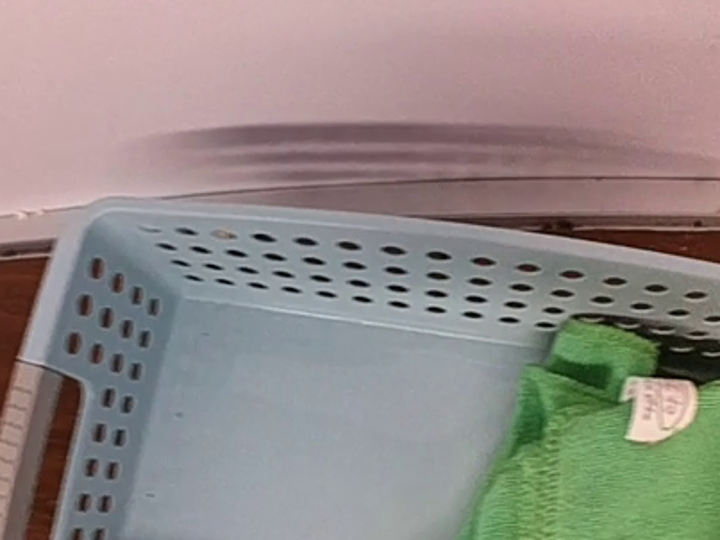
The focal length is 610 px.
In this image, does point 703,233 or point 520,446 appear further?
point 703,233

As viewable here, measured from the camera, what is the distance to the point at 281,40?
21.0 centimetres

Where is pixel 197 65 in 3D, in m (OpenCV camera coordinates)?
(-0.062, -0.080, 0.221)

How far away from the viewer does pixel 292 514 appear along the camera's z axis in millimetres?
233

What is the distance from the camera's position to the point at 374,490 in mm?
233

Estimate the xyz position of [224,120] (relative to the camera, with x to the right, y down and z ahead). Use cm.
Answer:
(-5.8, -6.6, 25.6)

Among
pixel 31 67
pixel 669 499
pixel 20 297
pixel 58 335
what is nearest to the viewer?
pixel 669 499

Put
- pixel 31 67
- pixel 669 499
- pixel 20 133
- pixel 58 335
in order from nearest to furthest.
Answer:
1. pixel 669 499
2. pixel 58 335
3. pixel 31 67
4. pixel 20 133

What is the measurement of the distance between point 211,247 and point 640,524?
0.178 metres

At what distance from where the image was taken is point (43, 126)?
251 millimetres

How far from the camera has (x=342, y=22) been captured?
202mm

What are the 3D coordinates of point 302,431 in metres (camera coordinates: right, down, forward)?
(-0.023, 0.067, 0.245)

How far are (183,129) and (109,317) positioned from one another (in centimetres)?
9.2

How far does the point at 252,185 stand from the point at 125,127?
7.4 cm

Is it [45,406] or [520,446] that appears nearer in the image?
[45,406]

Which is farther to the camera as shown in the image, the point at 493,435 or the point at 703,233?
the point at 703,233

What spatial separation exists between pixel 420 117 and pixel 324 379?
0.388ft

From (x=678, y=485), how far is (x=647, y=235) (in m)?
0.136

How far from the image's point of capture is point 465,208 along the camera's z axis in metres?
0.291

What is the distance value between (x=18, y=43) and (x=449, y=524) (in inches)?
10.07

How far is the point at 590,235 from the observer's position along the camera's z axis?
27.7 centimetres

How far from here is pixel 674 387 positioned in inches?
6.93

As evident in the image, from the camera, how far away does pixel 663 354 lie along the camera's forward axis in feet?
0.751
